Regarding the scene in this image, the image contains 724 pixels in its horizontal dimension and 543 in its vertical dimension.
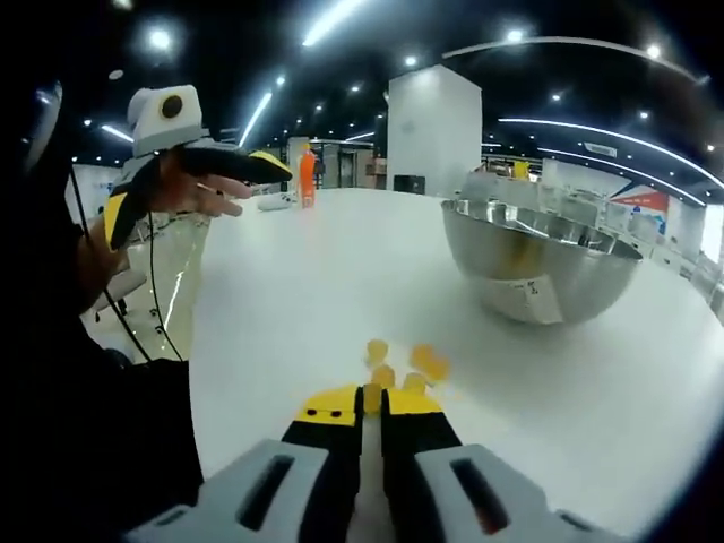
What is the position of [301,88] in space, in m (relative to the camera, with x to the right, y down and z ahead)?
(-1.329, -3.409, 3.290)

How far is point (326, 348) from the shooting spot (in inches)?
6.25

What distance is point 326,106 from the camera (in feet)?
13.834

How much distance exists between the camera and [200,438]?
0.255 feet

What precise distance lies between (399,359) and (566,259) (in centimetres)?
12.0

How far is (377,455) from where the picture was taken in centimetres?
8.7

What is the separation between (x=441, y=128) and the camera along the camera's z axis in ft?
8.435

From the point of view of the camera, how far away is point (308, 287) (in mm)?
243

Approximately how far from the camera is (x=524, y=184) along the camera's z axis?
5.959ft

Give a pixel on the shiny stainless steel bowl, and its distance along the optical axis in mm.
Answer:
(537,261), 111 mm

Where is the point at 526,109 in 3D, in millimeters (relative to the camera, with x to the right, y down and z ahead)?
(2943, -3151, 3049)

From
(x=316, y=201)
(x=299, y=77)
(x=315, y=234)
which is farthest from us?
(x=299, y=77)

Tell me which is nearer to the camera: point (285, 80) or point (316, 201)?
point (316, 201)

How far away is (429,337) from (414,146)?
3344mm

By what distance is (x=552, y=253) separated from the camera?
4.05 inches

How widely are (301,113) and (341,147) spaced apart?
1.638 m

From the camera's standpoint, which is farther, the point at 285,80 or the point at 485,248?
the point at 285,80

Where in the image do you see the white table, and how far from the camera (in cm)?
[317,282], 25.6 cm

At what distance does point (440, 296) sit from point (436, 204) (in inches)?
32.56
